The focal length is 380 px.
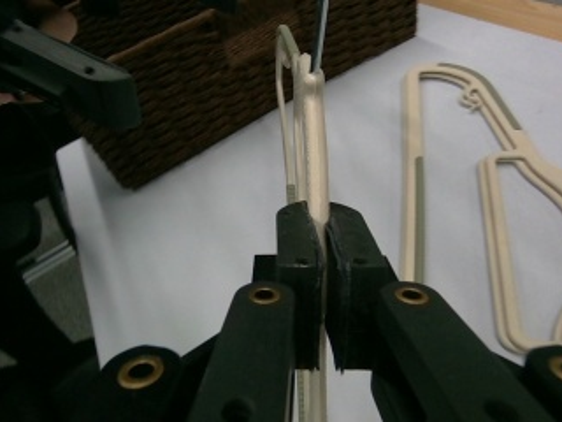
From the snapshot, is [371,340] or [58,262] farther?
[58,262]

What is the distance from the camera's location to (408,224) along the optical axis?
276mm

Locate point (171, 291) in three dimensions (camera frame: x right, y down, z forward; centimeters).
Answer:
(-8.5, 6.2, 29.6)

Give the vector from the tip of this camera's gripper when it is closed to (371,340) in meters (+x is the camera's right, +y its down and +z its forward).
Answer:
(0.010, 0.019, -0.032)

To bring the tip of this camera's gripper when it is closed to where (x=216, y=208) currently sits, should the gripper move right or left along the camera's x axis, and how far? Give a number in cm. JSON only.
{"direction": "left", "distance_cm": 6.7}

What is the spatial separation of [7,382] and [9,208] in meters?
0.20

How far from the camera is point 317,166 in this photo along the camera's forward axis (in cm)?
10.2

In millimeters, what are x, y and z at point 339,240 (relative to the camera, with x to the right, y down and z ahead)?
(14, 7, 90)

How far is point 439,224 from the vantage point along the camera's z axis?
10.71 inches

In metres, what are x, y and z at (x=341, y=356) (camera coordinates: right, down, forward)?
(0.013, 0.032, 0.083)

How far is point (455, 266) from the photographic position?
24.9cm

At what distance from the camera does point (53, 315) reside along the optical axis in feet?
4.21

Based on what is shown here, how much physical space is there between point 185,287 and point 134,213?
0.12 meters

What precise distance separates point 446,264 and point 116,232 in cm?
28.6

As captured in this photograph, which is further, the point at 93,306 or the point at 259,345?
the point at 93,306

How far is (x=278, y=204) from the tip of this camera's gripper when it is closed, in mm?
216

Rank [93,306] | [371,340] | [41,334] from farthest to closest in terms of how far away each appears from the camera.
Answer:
1. [41,334]
2. [93,306]
3. [371,340]

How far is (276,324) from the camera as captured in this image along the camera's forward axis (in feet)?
0.21

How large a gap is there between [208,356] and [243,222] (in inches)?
10.16

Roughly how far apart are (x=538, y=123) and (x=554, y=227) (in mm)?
107

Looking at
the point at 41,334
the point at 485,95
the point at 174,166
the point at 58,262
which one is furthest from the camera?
the point at 58,262

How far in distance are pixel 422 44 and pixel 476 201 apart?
0.782ft

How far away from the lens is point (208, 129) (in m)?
0.39

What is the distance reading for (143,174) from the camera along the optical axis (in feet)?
1.26

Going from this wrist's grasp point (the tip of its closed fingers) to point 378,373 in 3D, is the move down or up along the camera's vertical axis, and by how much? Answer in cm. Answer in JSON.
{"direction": "down", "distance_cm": 2.5}

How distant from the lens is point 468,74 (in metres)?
0.36

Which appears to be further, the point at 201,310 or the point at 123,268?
the point at 123,268
